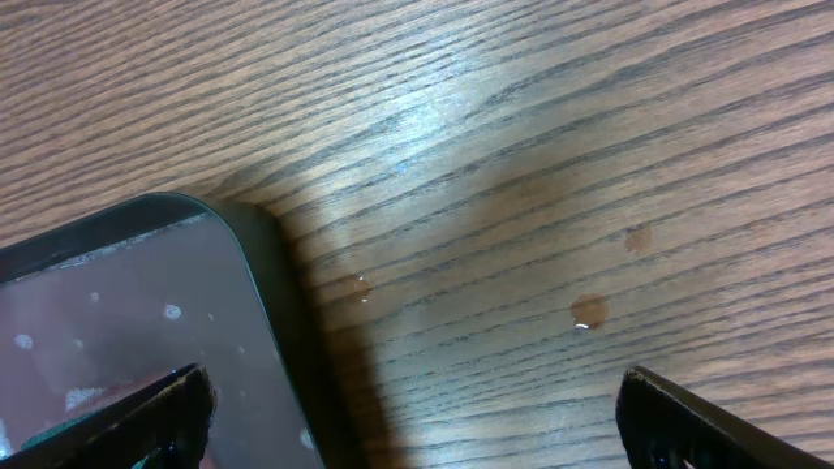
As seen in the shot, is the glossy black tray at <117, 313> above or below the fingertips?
Above
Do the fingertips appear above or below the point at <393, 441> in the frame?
Above
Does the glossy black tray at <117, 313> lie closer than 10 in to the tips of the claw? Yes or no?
Yes
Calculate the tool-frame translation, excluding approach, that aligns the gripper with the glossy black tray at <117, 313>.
Left by 5.0 in, then down by 1.3 in
